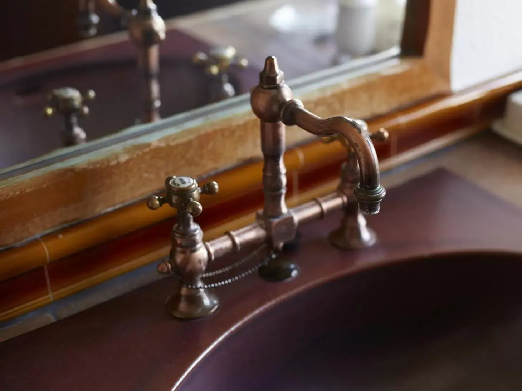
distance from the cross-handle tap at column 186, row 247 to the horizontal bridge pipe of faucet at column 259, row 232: 8.5 cm
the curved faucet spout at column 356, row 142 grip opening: 1.9 cm
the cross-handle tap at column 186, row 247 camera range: 87.7 cm
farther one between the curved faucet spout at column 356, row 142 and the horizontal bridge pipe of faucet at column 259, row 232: The horizontal bridge pipe of faucet
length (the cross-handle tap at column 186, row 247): 12.6 cm
